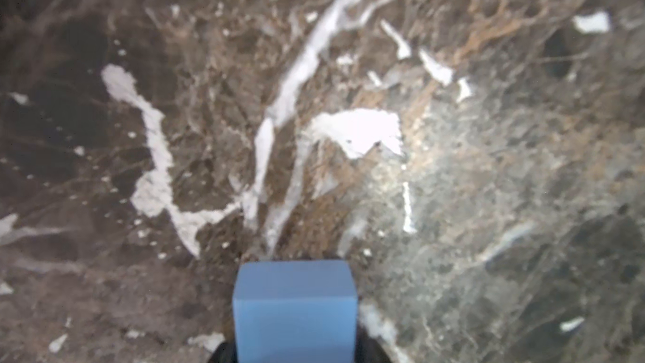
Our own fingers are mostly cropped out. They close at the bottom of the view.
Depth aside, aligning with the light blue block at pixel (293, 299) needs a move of 1 millimetre left and 31 millimetres up.
